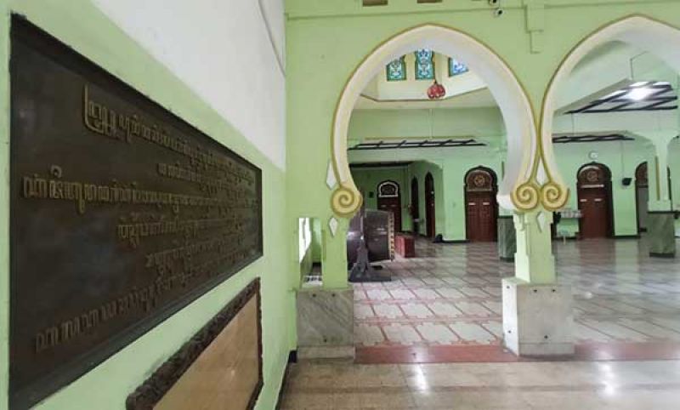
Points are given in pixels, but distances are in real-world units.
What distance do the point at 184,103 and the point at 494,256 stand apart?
11.8 meters

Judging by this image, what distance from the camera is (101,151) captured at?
755 millimetres

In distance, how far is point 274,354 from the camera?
2.96m

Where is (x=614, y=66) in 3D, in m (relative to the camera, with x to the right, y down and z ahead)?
(4.20, -2.12, 6.55)

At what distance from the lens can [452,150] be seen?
1541 cm

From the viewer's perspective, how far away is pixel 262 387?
230 centimetres

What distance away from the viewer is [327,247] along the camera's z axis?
4.01 m

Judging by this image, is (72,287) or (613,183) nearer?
(72,287)

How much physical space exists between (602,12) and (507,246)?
25.5 ft

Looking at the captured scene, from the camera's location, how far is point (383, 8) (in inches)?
157

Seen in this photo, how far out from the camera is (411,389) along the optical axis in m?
3.31

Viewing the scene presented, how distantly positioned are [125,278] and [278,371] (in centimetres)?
248

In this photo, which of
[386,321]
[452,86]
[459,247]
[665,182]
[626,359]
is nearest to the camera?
[626,359]

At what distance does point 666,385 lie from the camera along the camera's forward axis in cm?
324

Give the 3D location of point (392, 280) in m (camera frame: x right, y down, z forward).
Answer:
(1.03, 1.49, 8.45)

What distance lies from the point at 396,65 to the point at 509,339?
6574mm

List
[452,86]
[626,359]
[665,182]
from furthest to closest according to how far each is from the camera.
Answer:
1. [665,182]
2. [452,86]
3. [626,359]

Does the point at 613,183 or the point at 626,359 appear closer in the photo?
the point at 626,359

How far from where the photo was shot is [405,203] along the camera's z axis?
20453 millimetres

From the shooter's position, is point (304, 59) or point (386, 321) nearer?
point (304, 59)

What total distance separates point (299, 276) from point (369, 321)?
1682mm

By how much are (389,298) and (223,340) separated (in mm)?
5378

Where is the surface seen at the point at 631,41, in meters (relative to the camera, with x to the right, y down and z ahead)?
(2.86, -1.61, 4.20)
